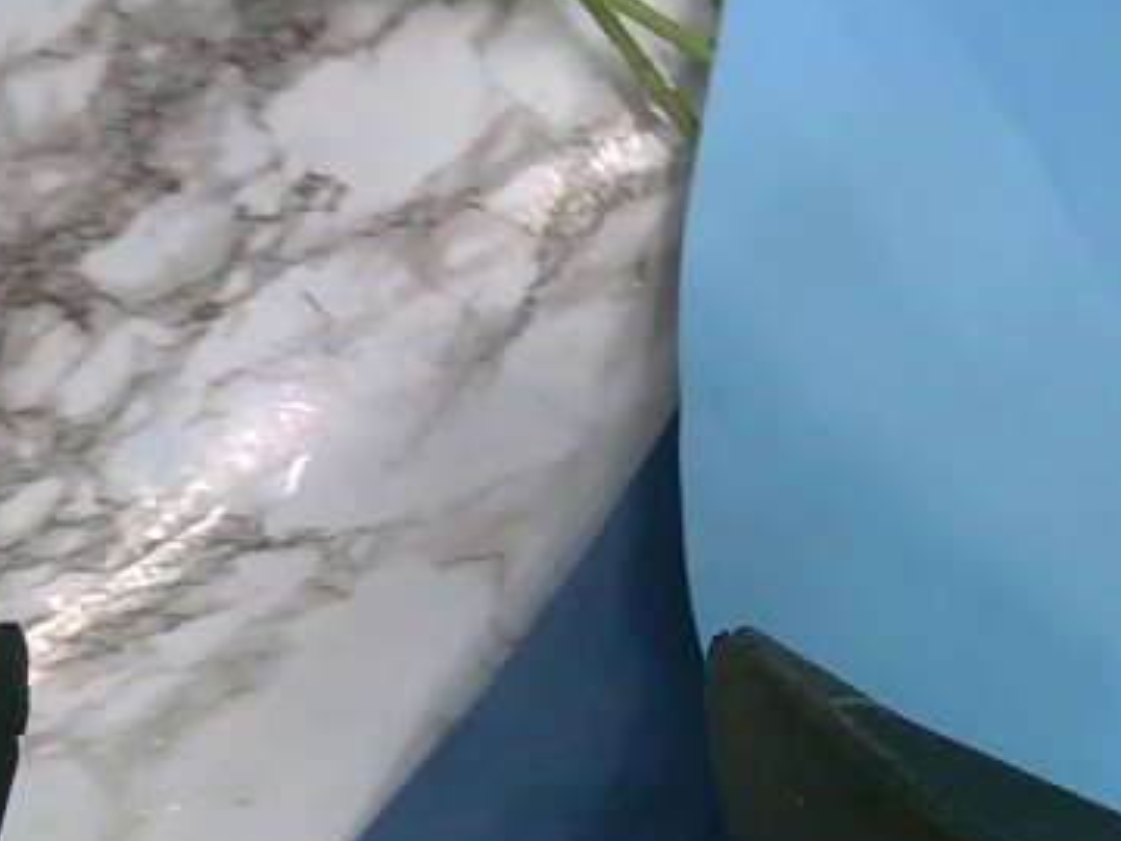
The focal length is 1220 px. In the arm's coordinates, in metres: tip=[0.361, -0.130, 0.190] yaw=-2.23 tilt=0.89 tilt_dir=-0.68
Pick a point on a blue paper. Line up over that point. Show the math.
Blue paper: pixel (1044, 250)
Spot straight below the gripper: (372, 584)
Offset right in the image ≈ 0.178 m
Offset up in the image ≈ 0.087 m
Image right, in the arm's axes = (cos(yaw), sin(yaw)) = (cos(-2.23), sin(-2.23)) = (-0.612, -0.790)
Image up, in the arm's axes = (-sin(yaw), cos(yaw)) = (0.790, -0.612)
Move = offset right × image right + offset up × image up = 0.178 × (-0.612, -0.790) + 0.087 × (0.790, -0.612) = (-0.040, -0.194) m
New position = tip + move = (0.361, -0.130) + (-0.040, -0.194) = (0.321, -0.324) m
Distance to move = √((-0.040)² + (-0.194)²) = 0.198 m
Lined up before moving (within 0.02 m)? 0.198 ≥ 0.02, so no
